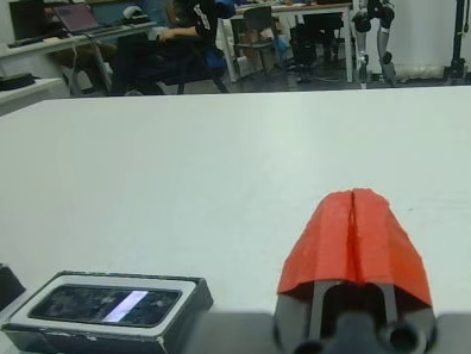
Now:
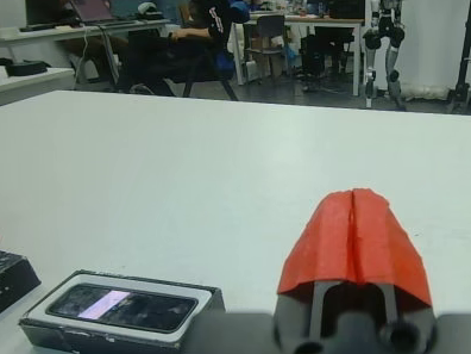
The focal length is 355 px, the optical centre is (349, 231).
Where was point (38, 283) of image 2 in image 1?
[23, 290]
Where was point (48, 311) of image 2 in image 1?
[30, 315]
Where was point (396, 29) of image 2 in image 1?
[385, 9]
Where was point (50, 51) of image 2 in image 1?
[41, 65]
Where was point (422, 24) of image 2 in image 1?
[412, 2]
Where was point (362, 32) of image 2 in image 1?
[351, 16]
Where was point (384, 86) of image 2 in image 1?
[378, 69]
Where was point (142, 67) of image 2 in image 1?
[133, 73]
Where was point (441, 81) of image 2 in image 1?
[436, 59]
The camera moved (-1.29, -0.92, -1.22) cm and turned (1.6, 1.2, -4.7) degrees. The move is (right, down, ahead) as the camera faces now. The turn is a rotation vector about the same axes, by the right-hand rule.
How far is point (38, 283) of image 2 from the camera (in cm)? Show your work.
Same point in image 1: (23, 290)
Lens distortion: small
Without the rotation = (23, 290) rotated by (-1.6, -1.2, 4.7) degrees = (3, 274)
Disparity in x = 3 − 38 = -35 px
Pixels from centre = 3 − 349 = -346 px
Depth = (focal length × move right − pixels from centre × move ahead) / disparity = (355 × (-1.29) − (-346) × (-1.22)) / (-35) = (-457.95 − 422.12) / (-35) = -880.07 / (-35) = 25.1 cm
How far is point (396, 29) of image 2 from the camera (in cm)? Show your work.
Same point in image 1: (385, 9)
Lens distortion: small
Without the rotation = (385, 9) rotated by (-1.6, -1.2, 4.7) degrees = (394, 26)
Disparity in y = 26 − 29 = -3 px, too small to triangulate
Depth ≈ 276.9 cm
